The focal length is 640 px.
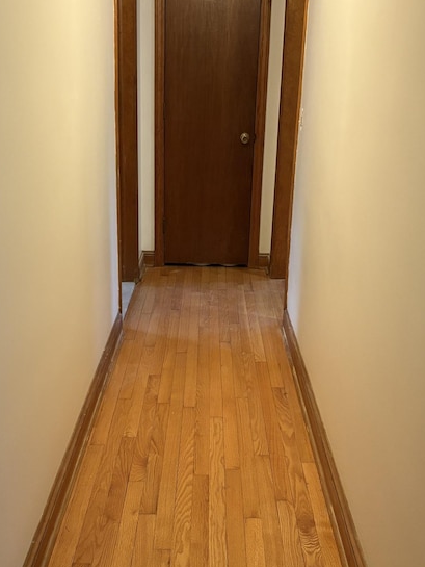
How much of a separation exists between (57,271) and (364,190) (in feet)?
3.31

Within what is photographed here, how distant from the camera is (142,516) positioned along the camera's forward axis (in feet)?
7.05

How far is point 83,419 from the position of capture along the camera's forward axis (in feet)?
8.28

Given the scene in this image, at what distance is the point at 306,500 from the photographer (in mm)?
2250

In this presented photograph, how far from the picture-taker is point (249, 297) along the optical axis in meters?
4.17

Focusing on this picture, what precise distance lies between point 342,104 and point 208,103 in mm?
2189

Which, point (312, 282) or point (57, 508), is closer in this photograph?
point (57, 508)

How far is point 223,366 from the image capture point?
127 inches

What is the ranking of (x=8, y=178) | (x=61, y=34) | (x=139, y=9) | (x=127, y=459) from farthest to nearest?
(x=139, y=9), (x=127, y=459), (x=61, y=34), (x=8, y=178)

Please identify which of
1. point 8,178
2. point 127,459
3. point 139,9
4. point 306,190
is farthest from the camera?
point 139,9

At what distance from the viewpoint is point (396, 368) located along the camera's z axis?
1.55m

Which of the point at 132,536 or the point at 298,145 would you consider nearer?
the point at 132,536

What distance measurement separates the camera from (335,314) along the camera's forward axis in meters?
2.33

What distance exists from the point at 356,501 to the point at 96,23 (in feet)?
6.83

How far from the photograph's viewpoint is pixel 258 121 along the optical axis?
4345 millimetres

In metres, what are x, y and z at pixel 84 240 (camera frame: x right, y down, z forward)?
(-0.51, -0.17, 2.52)

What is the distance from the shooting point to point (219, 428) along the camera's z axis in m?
2.69

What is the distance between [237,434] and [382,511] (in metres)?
1.05

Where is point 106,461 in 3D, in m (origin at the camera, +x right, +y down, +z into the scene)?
(-0.41, 0.68, 2.44)

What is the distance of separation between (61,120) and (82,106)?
0.35 meters

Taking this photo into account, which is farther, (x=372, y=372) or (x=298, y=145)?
(x=298, y=145)

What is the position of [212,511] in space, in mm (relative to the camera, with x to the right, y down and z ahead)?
(0, 775, 2186)

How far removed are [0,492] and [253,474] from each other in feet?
3.60
